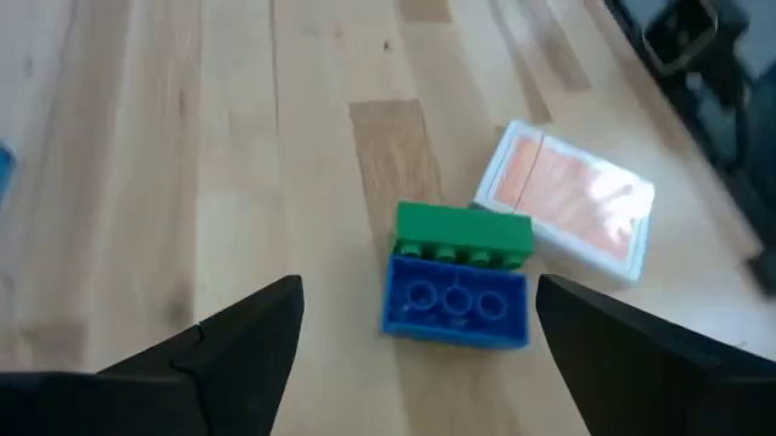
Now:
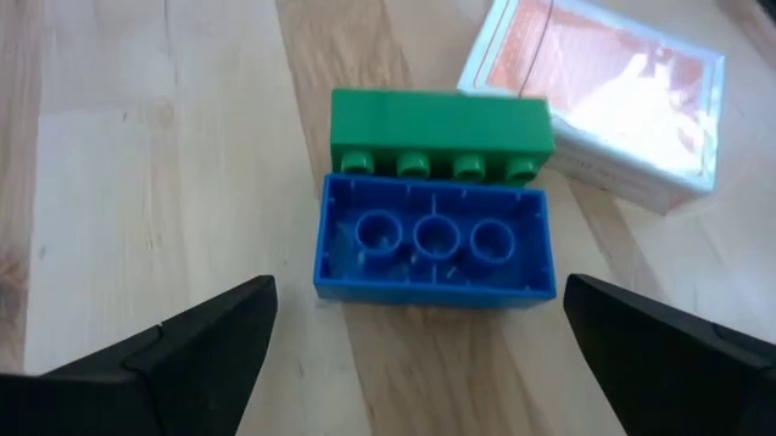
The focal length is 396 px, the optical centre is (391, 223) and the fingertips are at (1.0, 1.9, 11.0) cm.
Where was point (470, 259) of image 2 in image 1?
[477, 315]
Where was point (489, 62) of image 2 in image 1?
[496, 183]
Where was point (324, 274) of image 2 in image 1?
[390, 319]
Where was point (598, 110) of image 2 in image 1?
[567, 221]
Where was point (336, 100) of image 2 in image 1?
[401, 209]
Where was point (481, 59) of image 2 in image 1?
[491, 180]
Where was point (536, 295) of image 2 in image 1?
[518, 342]
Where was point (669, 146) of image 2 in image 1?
[610, 250]
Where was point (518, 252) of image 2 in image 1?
[507, 314]
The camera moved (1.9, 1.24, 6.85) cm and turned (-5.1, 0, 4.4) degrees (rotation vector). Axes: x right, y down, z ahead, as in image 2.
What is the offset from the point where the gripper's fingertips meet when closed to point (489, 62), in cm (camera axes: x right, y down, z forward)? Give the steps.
Match in image 1: (496, 183)
Lens distortion: small
With the camera's turn undone = (496, 183) rotated by (5.1, 0, -4.4) degrees = (493, 139)
Parallax in y = 139 - 62 = 77 px
Pixels from centre = 139 - 223 = -84 px
Depth = (focal length * move down - pixels from centre * move ahead) / parallax = (396 * 1.24 - (-84) * 6.85) / 77 = (491.04 - (-575.4)) / 77 = 1066.44 / 77 = 13.8 cm
Right of the camera = (x - centre x) * depth / focal length = (489 - 391) * 13.8 / 396 = 3.4 cm
Down from the camera = (y - centre y) * depth / focal length = (62 - 223) * 13.8 / 396 = -5.6 cm
Offset = (right, down, depth) - fingertips = (3.4, -5.6, 13.8) - (1.0, 1.9, 11.0) = (2.4, -7.5, 2.8) cm
Between the fingers? no
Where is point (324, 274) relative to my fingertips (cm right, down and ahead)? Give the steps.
Match in image 1: (390, 319)
Lens distortion: small
With the camera's turn undone = (390, 319) rotated by (5.1, 0, -4.4) degrees = (396, 282)
Parallax in x = 396 - 324 = 72 px
Pixels from centre = 396 - 391 = 5 px
Depth = (focal length * move right - pixels from centre * move ahead) / parallax = (396 * 1.9 - 5 * 6.85) / 72 = (752.4 - 34.25) / 72 = 718.15 / 72 = 10.0 cm
Right of the camera = (x - centre x) * depth / focal length = (324 - 391) * 10.0 / 396 = -1.7 cm
Down from the camera = (y - centre y) * depth / focal length = (274 - 223) * 10.0 / 396 = 1.3 cm
Offset = (right, down, depth) - fingertips = (-1.7, 1.3, 10.0) - (1.0, 1.9, 11.0) = (-2.7, -0.6, -1.0) cm
Between the fingers? maybe
